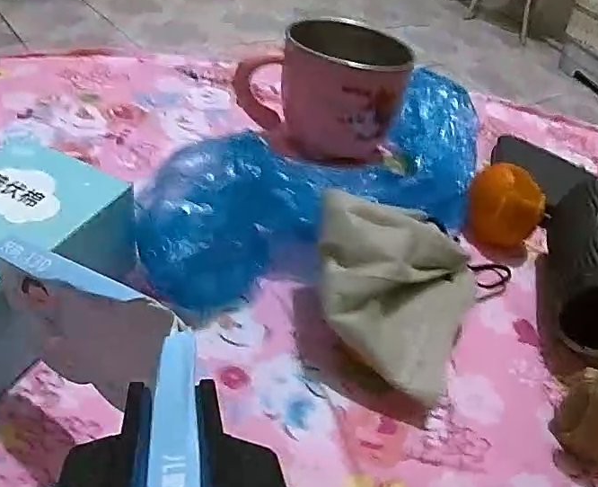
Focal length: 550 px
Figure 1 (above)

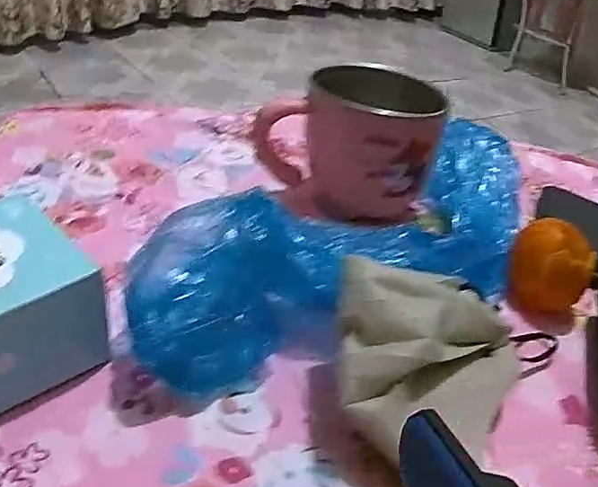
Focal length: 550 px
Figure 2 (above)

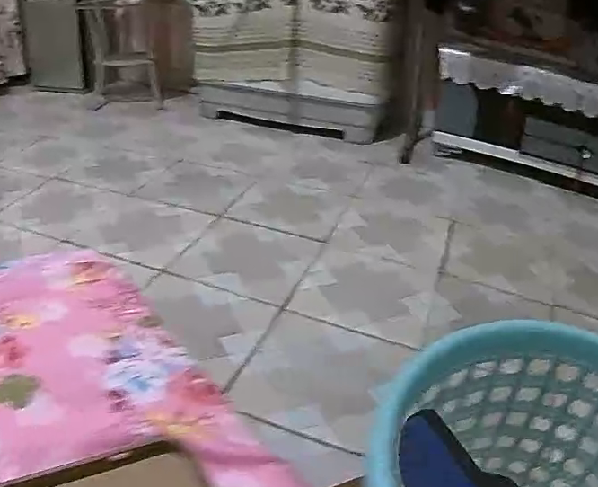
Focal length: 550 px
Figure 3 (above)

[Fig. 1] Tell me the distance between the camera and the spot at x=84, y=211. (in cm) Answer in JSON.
{"estimate_cm": 20.1}
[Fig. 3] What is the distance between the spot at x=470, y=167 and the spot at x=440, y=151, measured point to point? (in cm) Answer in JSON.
{"estimate_cm": 15.7}
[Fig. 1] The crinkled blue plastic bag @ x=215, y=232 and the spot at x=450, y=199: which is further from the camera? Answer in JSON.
{"estimate": "spot at x=450, y=199"}
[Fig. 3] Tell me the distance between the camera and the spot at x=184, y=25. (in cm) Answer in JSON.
{"estimate_cm": 239.6}
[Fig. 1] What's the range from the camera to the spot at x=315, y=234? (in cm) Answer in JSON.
{"estimate_cm": 25.9}
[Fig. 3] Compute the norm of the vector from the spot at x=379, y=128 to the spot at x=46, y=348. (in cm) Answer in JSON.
{"estimate_cm": 195.6}
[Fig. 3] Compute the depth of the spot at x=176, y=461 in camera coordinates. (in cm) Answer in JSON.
{"estimate_cm": 26.2}
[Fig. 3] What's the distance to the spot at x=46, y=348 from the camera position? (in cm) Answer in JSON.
{"estimate_cm": 32.1}
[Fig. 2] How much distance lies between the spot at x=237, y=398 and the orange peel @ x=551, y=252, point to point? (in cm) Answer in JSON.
{"estimate_cm": 16.3}
